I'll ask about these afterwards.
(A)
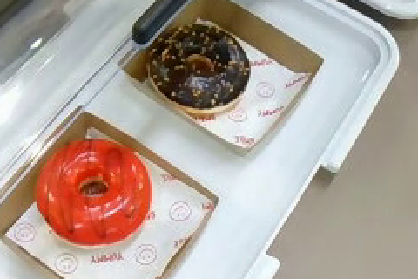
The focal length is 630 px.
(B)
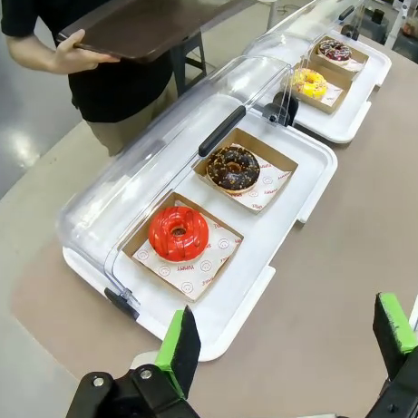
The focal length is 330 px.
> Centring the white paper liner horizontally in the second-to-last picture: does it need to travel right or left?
Right.
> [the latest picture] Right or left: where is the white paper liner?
Right.
